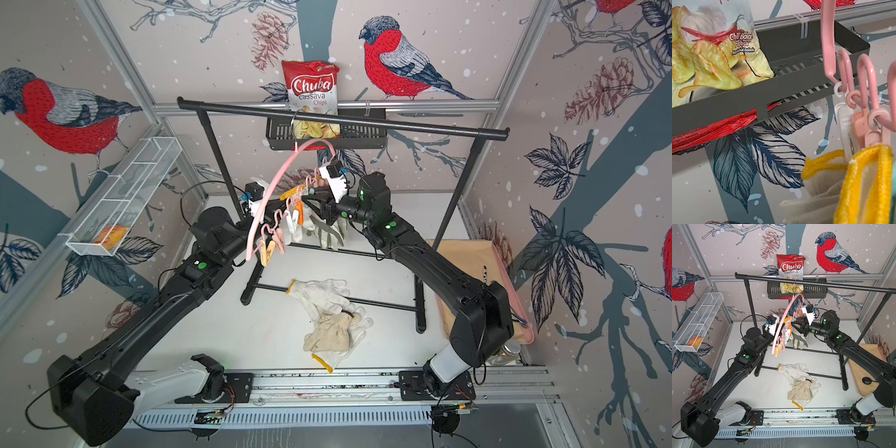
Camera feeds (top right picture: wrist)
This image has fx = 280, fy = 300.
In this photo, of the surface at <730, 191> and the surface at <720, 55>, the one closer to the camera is the surface at <720, 55>.
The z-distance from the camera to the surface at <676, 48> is 363mm.
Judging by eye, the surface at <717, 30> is 360mm from the camera.
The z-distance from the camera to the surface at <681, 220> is 559mm.
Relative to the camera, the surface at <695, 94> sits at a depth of 349mm.
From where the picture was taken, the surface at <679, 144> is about 350mm away.
